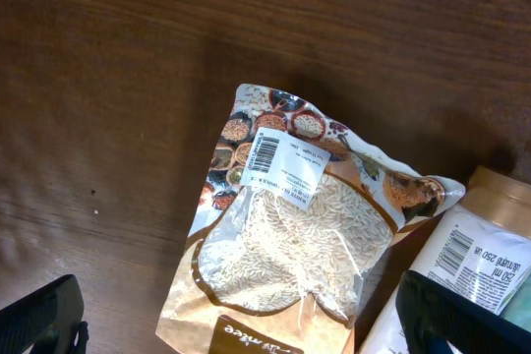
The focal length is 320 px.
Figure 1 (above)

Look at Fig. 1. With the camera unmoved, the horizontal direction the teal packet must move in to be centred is left.
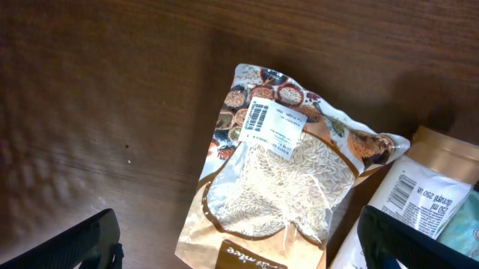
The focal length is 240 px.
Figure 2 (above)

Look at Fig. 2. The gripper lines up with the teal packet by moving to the right.
